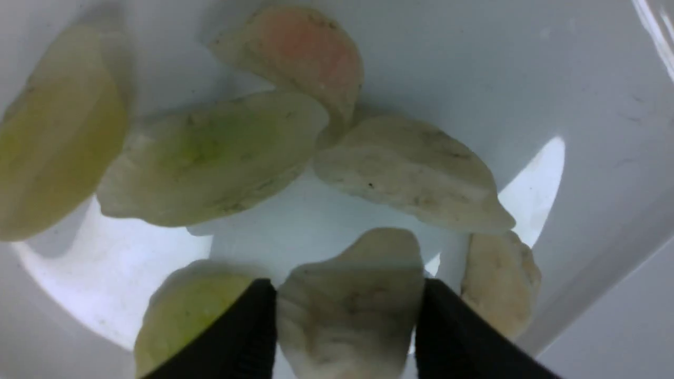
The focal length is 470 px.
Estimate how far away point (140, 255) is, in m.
0.143
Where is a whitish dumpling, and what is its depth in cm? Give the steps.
Position in the image: (349, 296)
Opposite edges: (277, 303), (420, 303)
Apparent size = 420 - 277 = 143 px
True size: about 3.2 cm
Depth = focal length * true size / apparent size = 470 * 3.2 / 143 = 10.5 cm
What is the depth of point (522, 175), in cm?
17.1
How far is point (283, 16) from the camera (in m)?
0.132
